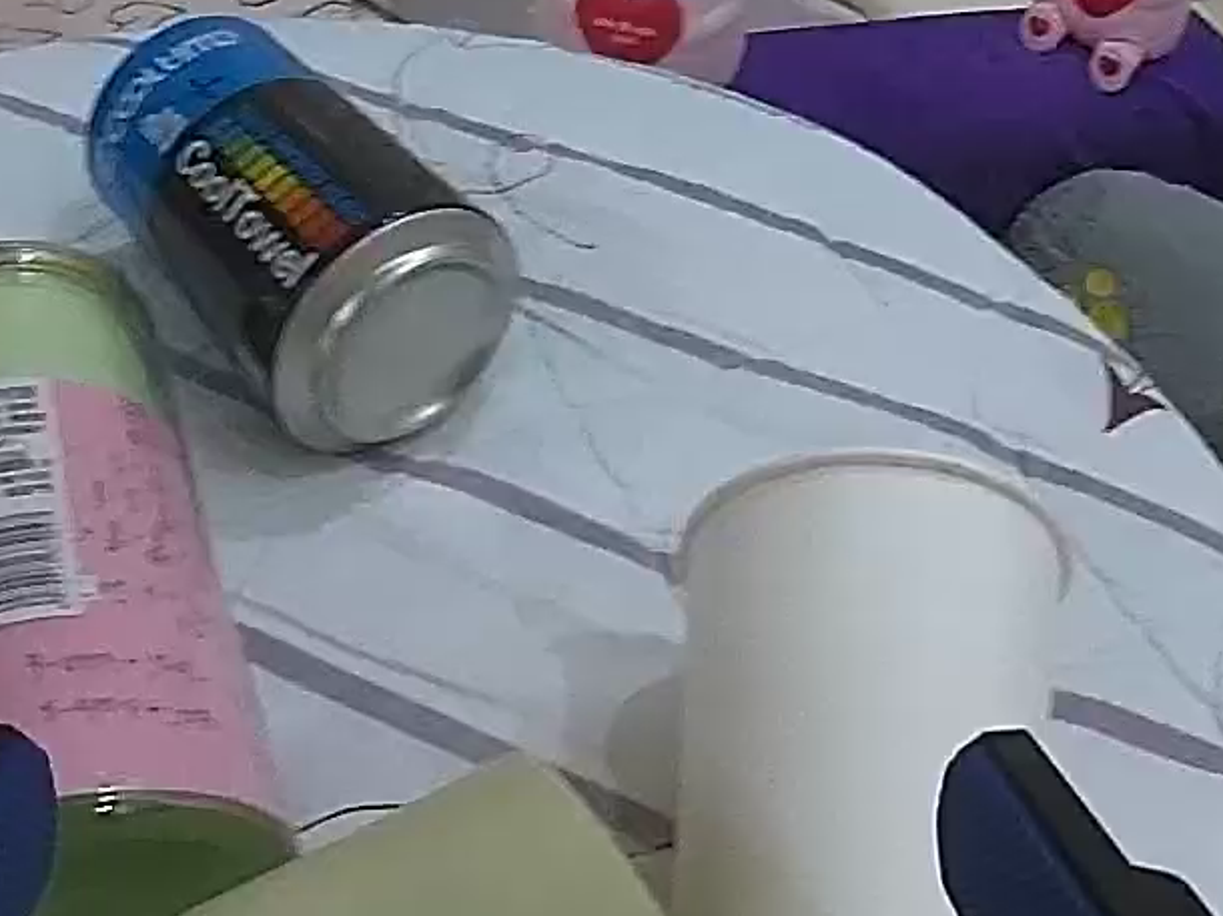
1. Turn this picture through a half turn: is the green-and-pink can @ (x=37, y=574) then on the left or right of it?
right
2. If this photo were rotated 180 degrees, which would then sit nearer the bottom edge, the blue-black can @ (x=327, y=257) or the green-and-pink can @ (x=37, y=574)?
the blue-black can
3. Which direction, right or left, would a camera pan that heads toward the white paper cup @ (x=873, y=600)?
right
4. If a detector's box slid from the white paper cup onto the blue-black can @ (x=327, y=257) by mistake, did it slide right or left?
left
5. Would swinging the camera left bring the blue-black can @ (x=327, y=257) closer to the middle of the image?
yes
